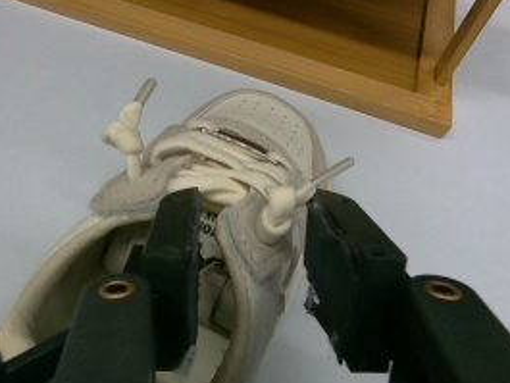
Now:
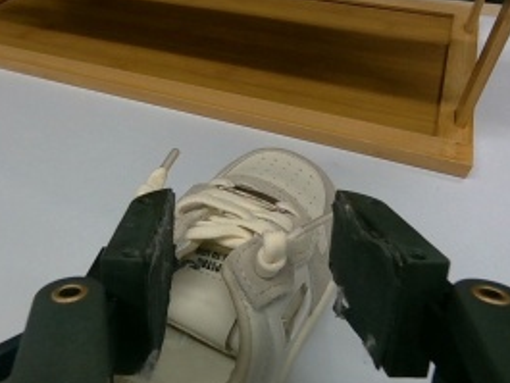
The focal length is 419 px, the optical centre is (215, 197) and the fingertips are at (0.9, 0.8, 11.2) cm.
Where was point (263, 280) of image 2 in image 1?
[265, 246]
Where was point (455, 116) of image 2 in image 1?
[435, 73]
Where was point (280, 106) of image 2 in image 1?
[255, 45]
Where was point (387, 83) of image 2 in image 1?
[366, 31]
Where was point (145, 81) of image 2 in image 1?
[100, 1]
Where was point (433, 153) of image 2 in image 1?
[413, 109]
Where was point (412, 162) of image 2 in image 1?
[391, 118]
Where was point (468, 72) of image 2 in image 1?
[449, 28]
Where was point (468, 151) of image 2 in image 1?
[447, 110]
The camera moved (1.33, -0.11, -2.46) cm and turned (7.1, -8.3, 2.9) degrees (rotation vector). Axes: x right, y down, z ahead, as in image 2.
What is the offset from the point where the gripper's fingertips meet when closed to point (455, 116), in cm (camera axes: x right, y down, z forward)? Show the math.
In image 1: (435, 73)
Lens distortion: small
Without the rotation = (435, 73) rotated by (-7.1, 8.3, -2.9) degrees = (505, 106)
Disparity in x = 505 - 455 = 50 px
Pixels from centre = 505 - 215 = 290 px
Depth = (focal length · move right - pixels from centre · move ahead) / disparity = (419 · 1.33 - 290 · (-2.46)) / 50 = (557.27 - (-713.4)) / 50 = 1270.67 / 50 = 25.4 cm
Right of the camera = (x - centre x) · depth / focal length = (455 - 215) · 25.4 / 419 = 14.5 cm
Down from the camera = (y - centre y) · depth / focal length = (116 - 197) · 25.4 / 419 = -4.9 cm
Offset = (right, down, depth) - fingertips = (14.5, -4.9, 25.4) - (0.9, 0.8, 11.2) = (13.6, -5.7, 14.2) cm
Would the fingertips close on that exact spot? no
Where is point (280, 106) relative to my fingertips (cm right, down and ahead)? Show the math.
In image 1: (255, 45)
Lens distortion: small
Without the rotation = (255, 45) rotated by (-7.1, 8.3, -2.9) degrees = (309, 96)
Disparity in x = 309 - 280 = 29 px
Pixels from centre = 309 - 215 = 94 px
Depth = (focal length · move right - pixels from centre · move ahead) / disparity = (419 · 1.33 - 94 · (-2.46)) / 29 = (557.27 - (-231.24)) / 29 = 788.51 / 29 = 27.2 cm
Right of the camera = (x - centre x) · depth / focal length = (280 - 215) · 27.2 / 419 = 4.2 cm
Down from the camera = (y - centre y) · depth / focal length = (106 - 197) · 27.2 / 419 = -5.9 cm
Offset = (right, down, depth) - fingertips = (4.2, -5.9, 27.2) - (0.9, 0.8, 11.2) = (3.3, -6.7, 16.0) cm
Would the fingertips close on that exact spot? no
